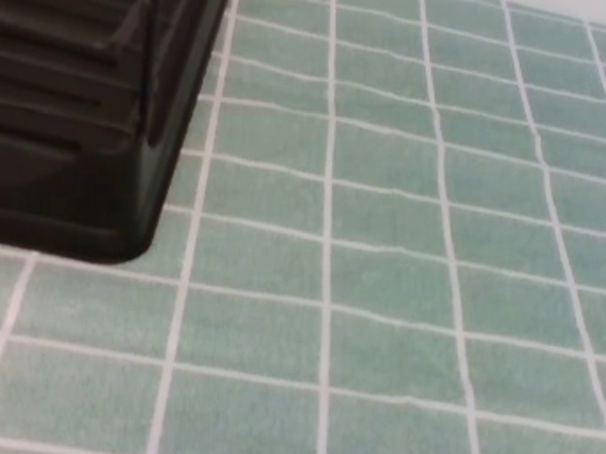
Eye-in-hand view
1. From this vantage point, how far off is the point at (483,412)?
roughly 31.9 cm
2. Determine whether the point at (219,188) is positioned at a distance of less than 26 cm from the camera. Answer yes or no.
no
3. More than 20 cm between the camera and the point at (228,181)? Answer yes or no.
yes
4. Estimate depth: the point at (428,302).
roughly 35.4 cm
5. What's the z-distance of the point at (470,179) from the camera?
roughly 41.8 cm
